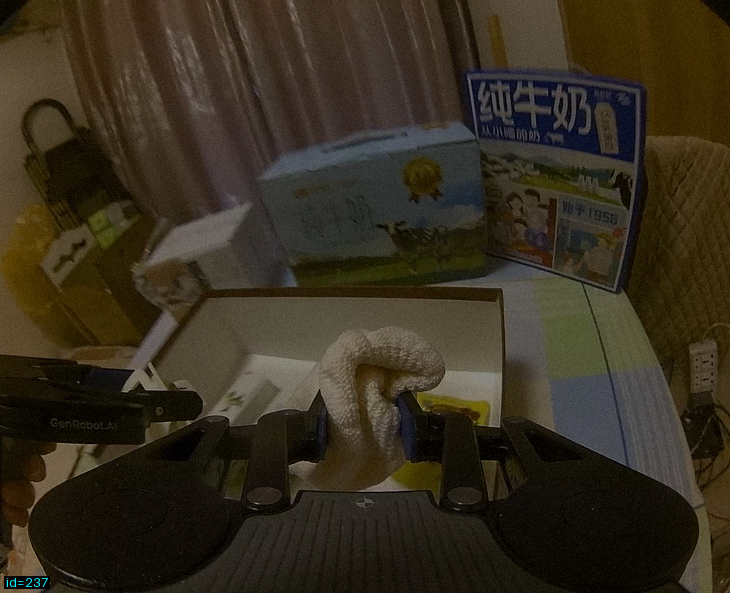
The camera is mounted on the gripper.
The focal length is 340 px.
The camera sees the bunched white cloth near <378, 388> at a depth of 13.3 centimeters.
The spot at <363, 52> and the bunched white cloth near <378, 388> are 131.8 centimeters apart.
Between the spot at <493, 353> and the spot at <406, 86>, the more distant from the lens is the spot at <406, 86>.
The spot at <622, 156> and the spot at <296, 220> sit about 41.0 centimeters from each other.
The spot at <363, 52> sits 98.8 centimeters from the camera.
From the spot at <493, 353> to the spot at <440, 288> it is 9.4 centimeters.
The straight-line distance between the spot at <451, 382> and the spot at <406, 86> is 114.1 centimeters.
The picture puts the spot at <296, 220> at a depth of 42.6 centimeters.
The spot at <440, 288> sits 29.5 centimeters from the camera.
